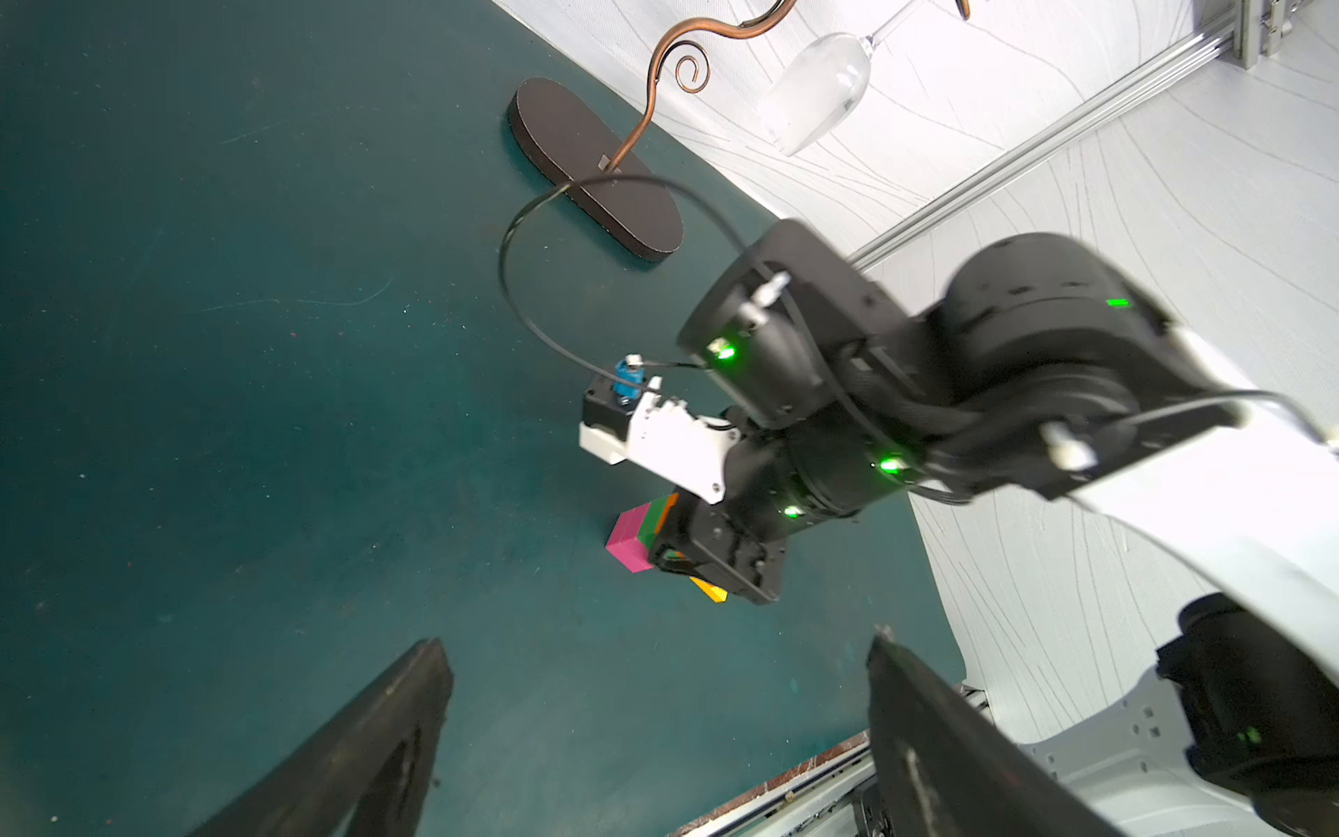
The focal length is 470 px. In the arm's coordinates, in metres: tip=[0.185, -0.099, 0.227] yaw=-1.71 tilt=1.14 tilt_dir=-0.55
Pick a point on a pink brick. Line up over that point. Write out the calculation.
Pink brick: pixel (625, 547)
Where the gripper would land: (387, 679)
Error right in the image ≈ 0.130 m
Error up in the image ≈ 0.078 m
Image right, in the arm's axes = (cos(yaw), sin(yaw)) = (cos(-1.71), sin(-1.71)) = (-0.139, -0.990)
Image up, in the arm's axes = (-sin(yaw), cos(yaw)) = (0.990, -0.139)
Move = error right * image right + error up * image up = 0.130 * (-0.139, -0.990) + 0.078 * (0.990, -0.139) = (0.059, -0.140) m
New position = tip + move = (0.185, -0.099) + (0.059, -0.140) = (0.244, -0.239) m
Length of the move = sqrt(0.059^2 + (-0.140)^2) = 0.152 m
Lined up to begin with (within 0.02 m)? 0.152 >= 0.02, so no
